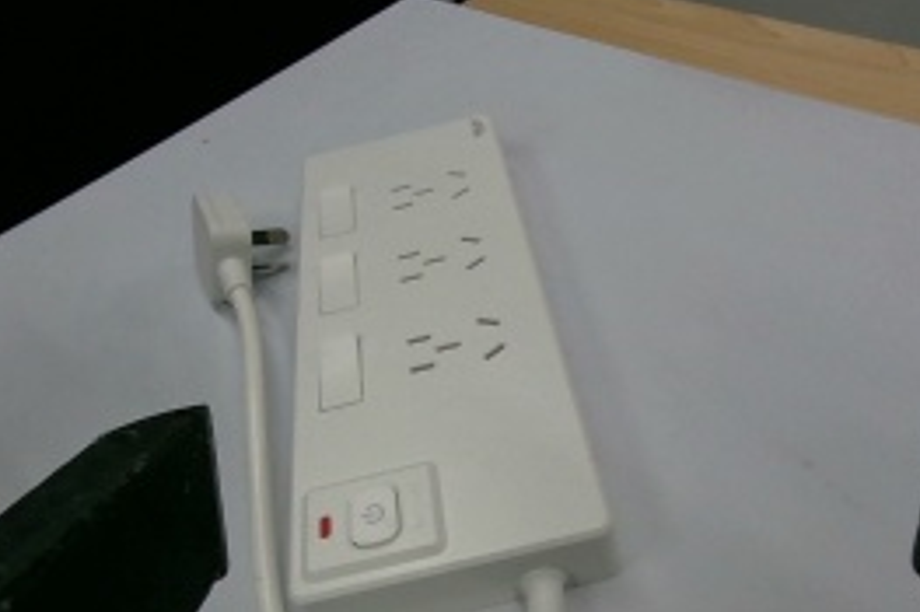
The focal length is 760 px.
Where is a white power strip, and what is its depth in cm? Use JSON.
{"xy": [449, 501], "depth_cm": 20.3}
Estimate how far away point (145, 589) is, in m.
0.077
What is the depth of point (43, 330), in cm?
32.7
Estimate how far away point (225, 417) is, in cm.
27.4
